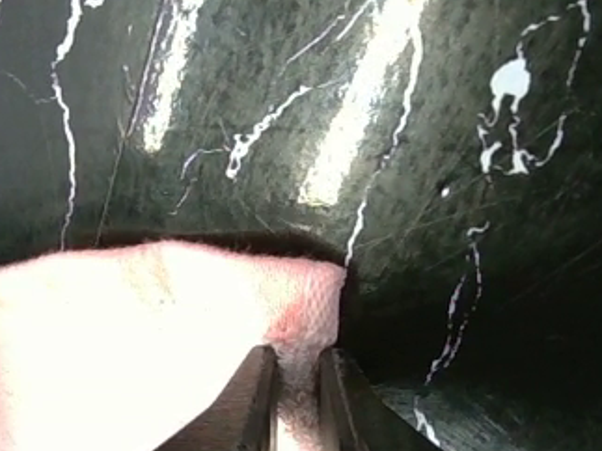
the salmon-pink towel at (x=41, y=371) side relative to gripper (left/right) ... left
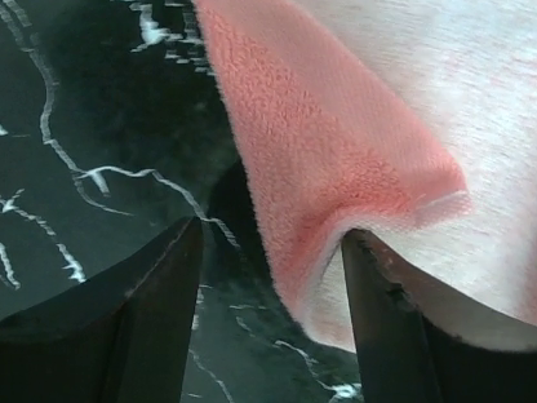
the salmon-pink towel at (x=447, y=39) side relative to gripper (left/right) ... right
